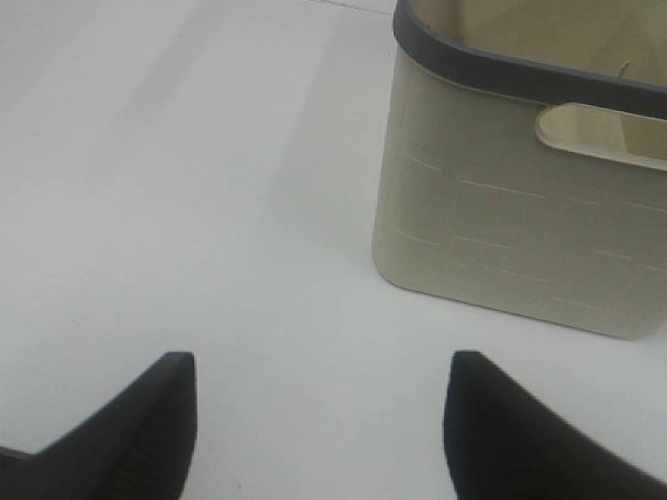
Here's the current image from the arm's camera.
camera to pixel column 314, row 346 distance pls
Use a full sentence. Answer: Relative to the camera, pixel column 314, row 346 sits at a depth of 40 cm.
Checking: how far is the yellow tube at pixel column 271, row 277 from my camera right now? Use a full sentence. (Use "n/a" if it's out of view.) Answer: n/a
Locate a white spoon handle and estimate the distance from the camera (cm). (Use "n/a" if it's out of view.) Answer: n/a
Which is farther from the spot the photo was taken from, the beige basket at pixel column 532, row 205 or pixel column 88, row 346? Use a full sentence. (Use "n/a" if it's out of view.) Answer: Comparing how far the beige basket at pixel column 532, row 205 and pixel column 88, row 346 are from the camera, the farther is pixel column 88, row 346.
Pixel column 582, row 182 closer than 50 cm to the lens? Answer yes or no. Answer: yes
